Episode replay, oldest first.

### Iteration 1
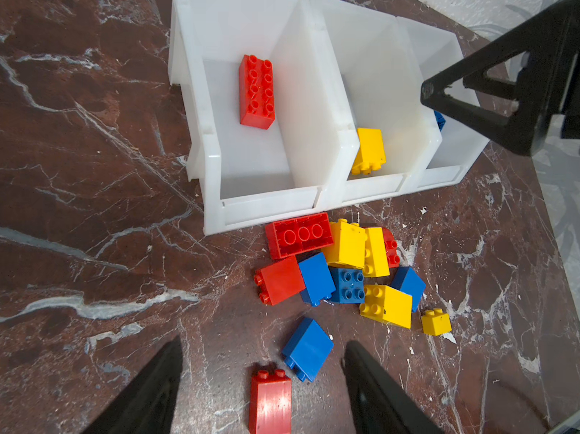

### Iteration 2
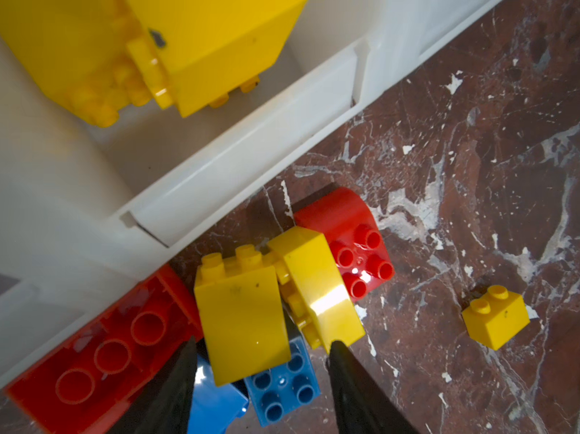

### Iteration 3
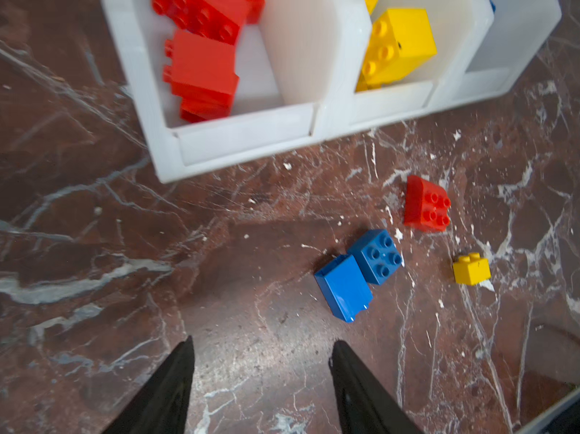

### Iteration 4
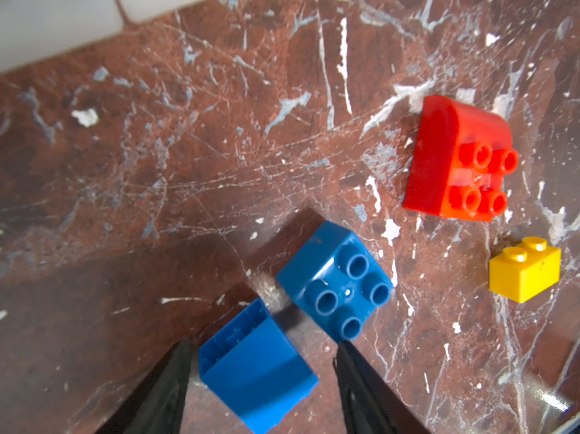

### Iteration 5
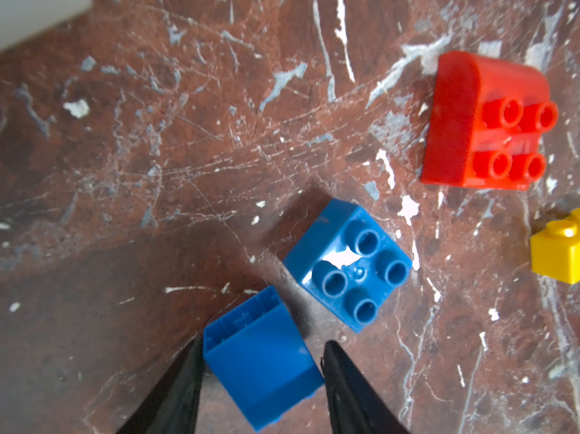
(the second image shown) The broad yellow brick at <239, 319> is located 1.5 centimetres from the end effector's fingertips.
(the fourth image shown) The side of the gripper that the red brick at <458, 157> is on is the right.
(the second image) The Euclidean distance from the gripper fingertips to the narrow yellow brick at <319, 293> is 3.3 centimetres.
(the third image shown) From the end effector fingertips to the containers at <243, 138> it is 11.1 centimetres.
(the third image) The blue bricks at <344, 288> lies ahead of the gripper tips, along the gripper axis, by 8.5 centimetres.
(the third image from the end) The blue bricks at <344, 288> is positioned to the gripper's right.
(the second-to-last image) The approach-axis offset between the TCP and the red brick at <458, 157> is 3.3 centimetres.
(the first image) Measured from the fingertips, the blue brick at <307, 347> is 14.7 centimetres away.
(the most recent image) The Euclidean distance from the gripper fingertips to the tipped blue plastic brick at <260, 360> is 0.9 centimetres.
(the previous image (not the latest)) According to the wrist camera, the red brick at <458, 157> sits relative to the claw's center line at 6.4 centimetres up.
